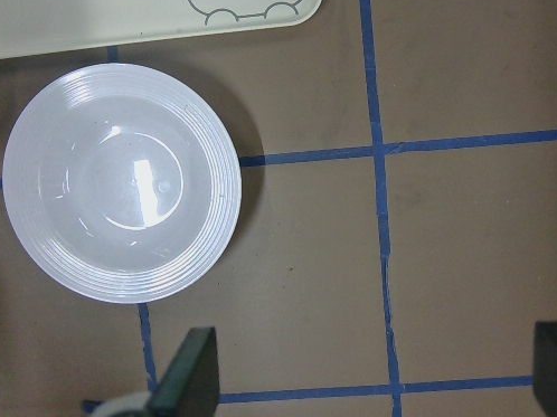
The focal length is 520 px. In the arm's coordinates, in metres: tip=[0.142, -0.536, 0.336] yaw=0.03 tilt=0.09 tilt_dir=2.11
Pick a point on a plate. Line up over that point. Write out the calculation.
Plate: at (123, 177)
Where the gripper would land: (363, 197)
Gap right in the picture ≈ -0.230 m
Gap up in the picture ≈ 0.024 m
Picture right, in the arm's axes = (cos(yaw), sin(yaw)) = (cos(0.03), sin(0.03)) = (1.000, 0.030)
Picture up, in the arm's axes = (-sin(yaw), cos(yaw)) = (-0.030, 1.000)
Move = gap right × picture right + gap up × picture up = -0.230 × (1.000, 0.030) + 0.024 × (-0.030, 1.000) = (-0.231, 0.017) m
Target = tip + move = (0.142, -0.536) + (-0.231, 0.017) = (-0.089, -0.519) m
Length of the move = √((-0.231)² + 0.017²) = 0.232 m
Already lined up (within 0.02 m)? 0.232 ≥ 0.02, so no
